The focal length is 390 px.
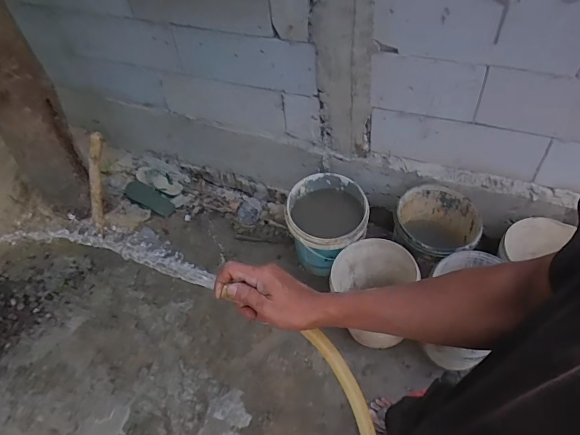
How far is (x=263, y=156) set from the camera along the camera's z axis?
1704 millimetres

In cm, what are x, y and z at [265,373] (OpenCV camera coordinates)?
(-8.6, 57.3, 144.0)

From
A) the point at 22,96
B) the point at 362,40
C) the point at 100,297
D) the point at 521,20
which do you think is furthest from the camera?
the point at 100,297

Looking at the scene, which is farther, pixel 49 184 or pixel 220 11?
pixel 49 184

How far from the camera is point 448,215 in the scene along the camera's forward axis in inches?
57.16

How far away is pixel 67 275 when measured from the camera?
5.389 feet

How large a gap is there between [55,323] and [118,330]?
0.800 ft

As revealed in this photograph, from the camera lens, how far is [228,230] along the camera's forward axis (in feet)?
5.91

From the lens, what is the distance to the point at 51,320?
148.3 cm

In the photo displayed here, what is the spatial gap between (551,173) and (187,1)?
1321 mm

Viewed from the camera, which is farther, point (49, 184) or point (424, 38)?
point (49, 184)

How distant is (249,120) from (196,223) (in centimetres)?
57.4

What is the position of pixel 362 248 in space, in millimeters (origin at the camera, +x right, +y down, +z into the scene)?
(262, 110, 1370)

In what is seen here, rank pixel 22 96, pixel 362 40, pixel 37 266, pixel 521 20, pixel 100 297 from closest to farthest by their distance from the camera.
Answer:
pixel 521 20
pixel 362 40
pixel 22 96
pixel 100 297
pixel 37 266

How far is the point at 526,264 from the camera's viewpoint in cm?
39.0

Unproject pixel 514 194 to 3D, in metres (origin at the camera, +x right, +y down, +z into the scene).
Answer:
(0.807, -0.082, 1.329)

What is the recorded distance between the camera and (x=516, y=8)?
977 mm

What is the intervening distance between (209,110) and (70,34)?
0.65 metres

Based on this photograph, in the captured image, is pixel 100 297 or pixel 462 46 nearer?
pixel 462 46

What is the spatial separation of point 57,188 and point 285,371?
3.825ft

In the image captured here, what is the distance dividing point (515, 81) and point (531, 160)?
294mm

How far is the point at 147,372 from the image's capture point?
1348mm

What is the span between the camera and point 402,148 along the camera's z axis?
4.636 ft
